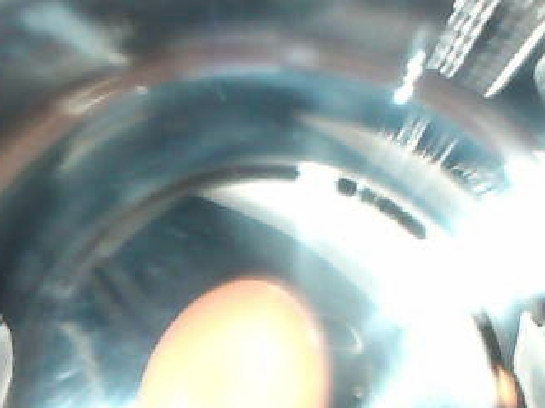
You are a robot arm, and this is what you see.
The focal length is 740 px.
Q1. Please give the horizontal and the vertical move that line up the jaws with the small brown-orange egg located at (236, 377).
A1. 1.1 cm to the left / 4.0 cm down

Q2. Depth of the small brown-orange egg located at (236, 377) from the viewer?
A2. 19.0 cm

